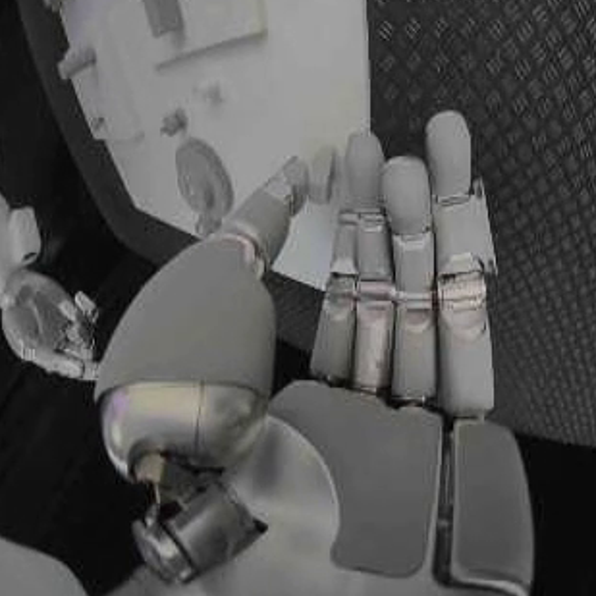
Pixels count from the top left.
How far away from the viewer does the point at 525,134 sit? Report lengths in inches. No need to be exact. The point at 525,134 has a depth from the camera of 3 inches.
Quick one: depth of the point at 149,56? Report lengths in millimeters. The camera is separated from the point at 149,56 by 139 millimeters.
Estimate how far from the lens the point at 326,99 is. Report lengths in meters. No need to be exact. Seen from the camera, the point at 326,99 lies at a depth of 0.11 meters.
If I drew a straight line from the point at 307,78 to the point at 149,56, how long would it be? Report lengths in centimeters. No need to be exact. distance from the point at 307,78 to the point at 149,56 is roughly 13 centimeters
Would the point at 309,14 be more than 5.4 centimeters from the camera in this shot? yes
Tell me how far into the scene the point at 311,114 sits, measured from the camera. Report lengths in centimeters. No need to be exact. From the viewpoint of this photo, the point at 311,114 is 12 centimeters away.
